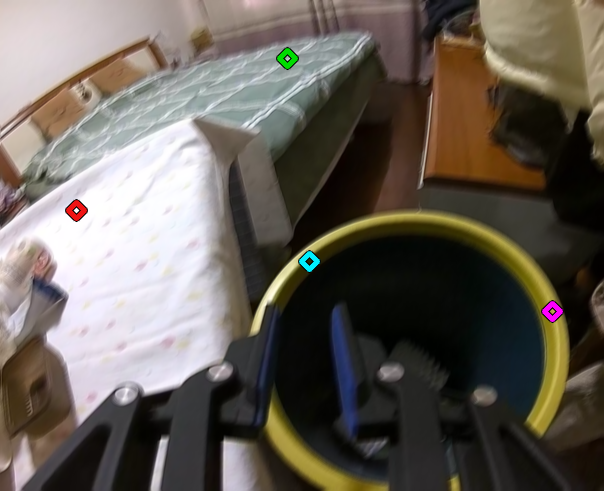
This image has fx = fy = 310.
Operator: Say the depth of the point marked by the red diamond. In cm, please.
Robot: 34.5
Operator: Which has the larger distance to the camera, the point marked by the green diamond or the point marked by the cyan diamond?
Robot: point marked by the green diamond
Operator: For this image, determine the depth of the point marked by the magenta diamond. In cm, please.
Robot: 16.5
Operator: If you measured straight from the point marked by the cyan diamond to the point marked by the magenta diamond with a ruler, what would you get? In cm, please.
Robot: 20.3
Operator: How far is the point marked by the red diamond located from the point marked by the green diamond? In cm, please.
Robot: 148.7
